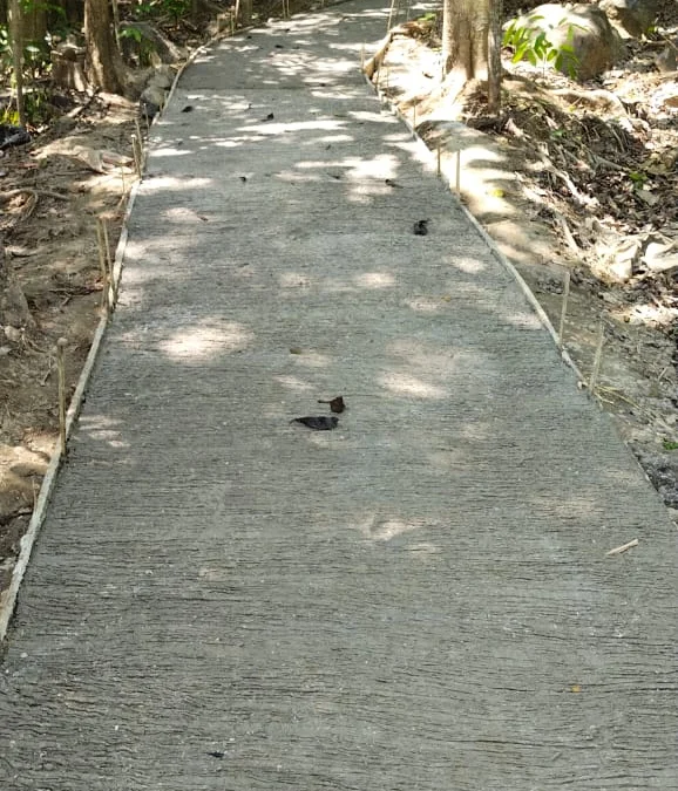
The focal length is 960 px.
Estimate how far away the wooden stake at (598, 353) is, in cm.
448.0
